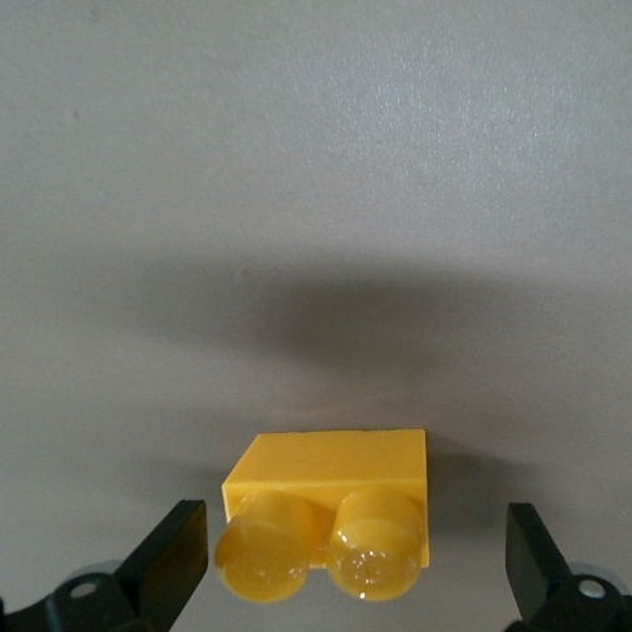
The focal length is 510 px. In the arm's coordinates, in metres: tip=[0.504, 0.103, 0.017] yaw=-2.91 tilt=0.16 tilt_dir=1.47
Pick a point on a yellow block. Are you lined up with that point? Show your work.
Yellow block: pixel (328, 516)
Where the gripper would land: (359, 514)
Gap right in the image ≈ -0.008 m
Gap up in the image ≈ 0.007 m
Image right, in the arm's axes = (cos(yaw), sin(yaw)) = (cos(-2.91), sin(-2.91)) = (-0.973, -0.230)
Image up, in the arm's axes = (-sin(yaw), cos(yaw)) = (0.230, -0.973)
Move = gap right × image right + gap up × image up = -0.008 × (-0.973, -0.230) + 0.007 × (0.230, -0.973) = (0.009, -0.005) m
Target = tip + move = (0.504, 0.103) + (0.009, -0.005) = (0.513, 0.098) m
Length of the move = √(0.009² + (-0.005)²) = 0.010 m
Lined up (within 0.02 m)? 0.010 < 0.02, so yes
